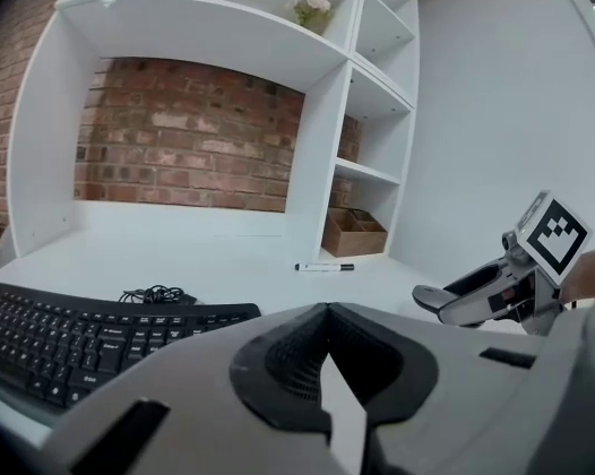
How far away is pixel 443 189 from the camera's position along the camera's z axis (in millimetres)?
571

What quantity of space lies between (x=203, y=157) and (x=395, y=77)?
0.73m

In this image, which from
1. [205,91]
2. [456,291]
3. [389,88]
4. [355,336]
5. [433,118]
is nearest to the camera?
[355,336]

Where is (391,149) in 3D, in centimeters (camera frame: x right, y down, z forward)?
(30.5, -28.8, 46.1)

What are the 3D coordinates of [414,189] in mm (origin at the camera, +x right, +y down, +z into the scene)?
(577, -233, 703)

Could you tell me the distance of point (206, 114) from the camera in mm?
442

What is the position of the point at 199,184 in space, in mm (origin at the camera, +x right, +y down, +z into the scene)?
(-322, -163, 514)

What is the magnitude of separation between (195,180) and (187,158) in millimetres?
73

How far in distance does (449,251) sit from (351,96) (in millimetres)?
726

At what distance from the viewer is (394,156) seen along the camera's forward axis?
45.6 centimetres

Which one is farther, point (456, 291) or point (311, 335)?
point (456, 291)

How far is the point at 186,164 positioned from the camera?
0.48m

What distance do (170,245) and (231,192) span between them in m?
0.26

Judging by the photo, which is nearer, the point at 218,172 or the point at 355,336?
the point at 355,336

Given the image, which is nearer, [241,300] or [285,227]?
[241,300]

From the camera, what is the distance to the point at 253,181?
58.0 cm

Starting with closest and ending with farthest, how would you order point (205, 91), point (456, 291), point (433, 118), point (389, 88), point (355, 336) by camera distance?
point (355, 336) → point (456, 291) → point (389, 88) → point (205, 91) → point (433, 118)

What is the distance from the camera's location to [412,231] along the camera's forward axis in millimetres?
727

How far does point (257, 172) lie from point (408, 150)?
513 mm

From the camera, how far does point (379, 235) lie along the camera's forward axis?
477mm

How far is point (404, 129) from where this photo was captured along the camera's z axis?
40.9 centimetres

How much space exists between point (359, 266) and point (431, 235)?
503 millimetres

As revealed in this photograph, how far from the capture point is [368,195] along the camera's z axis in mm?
569
